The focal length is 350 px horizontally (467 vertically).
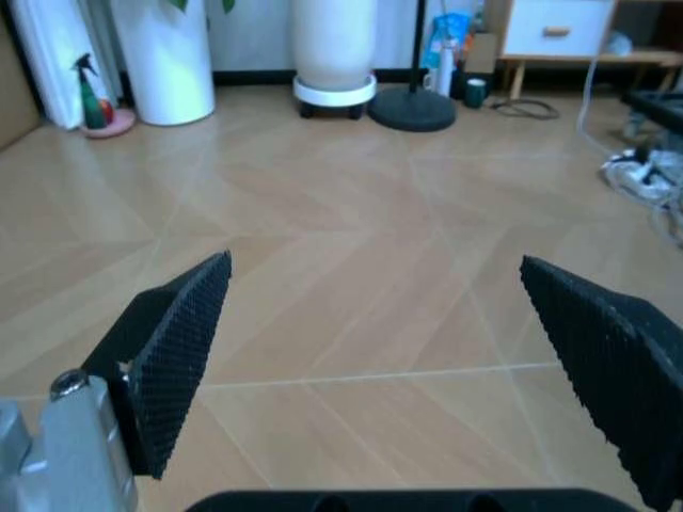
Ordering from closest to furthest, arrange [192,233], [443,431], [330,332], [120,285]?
[443,431] < [330,332] < [120,285] < [192,233]

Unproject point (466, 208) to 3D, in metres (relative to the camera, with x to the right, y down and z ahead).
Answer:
(0.401, -0.114, 1.084)

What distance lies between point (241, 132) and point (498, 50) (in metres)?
1.288

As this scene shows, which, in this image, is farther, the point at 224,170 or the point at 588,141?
the point at 588,141

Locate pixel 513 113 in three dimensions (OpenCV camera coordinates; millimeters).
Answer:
(854, -526, 1680)

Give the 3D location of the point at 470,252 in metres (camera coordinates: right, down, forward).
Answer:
(0.353, -0.010, 0.931)

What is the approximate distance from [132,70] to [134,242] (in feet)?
2.689

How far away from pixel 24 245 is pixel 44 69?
794mm

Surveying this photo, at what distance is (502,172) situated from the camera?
4.115ft

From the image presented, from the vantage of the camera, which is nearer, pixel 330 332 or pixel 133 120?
pixel 330 332

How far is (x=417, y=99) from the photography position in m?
1.650

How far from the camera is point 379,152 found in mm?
1360

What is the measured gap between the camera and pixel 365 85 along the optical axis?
157.3 centimetres

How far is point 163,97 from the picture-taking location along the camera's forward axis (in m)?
1.472

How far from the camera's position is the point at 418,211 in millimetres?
1068

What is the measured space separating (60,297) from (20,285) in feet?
0.393

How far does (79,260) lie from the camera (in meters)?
0.888

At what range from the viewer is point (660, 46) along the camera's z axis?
6.106 feet

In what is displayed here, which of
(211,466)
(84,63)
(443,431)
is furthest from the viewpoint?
(84,63)

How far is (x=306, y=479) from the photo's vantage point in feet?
1.761

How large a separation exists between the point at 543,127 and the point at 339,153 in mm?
957

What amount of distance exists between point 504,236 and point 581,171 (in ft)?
1.795
